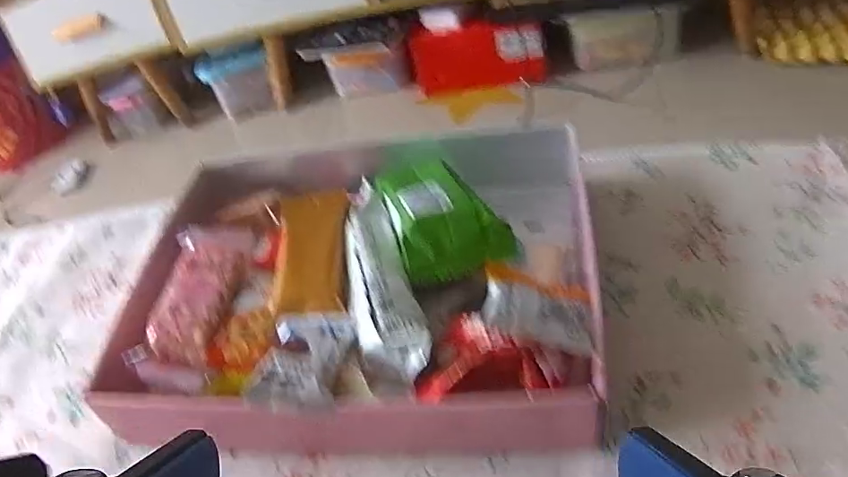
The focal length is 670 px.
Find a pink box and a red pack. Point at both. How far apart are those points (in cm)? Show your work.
Pink box: at (526, 172), depth ~ 40.3 cm
Red pack: at (475, 55), depth ~ 107.8 cm
Gap across the image ~ 30.8 cm
Depth gap = 107.8 - 40.3 = 67.5 cm
Total distance = sqrt(gap across the image**2 + depth gap**2) = sqrt(30.8**2 + 67.5**2) = 74.2 cm
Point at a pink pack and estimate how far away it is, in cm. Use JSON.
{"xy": [212, 261], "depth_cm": 35.2}
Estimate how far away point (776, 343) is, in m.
0.29
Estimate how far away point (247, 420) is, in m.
0.29
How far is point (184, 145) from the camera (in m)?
1.25
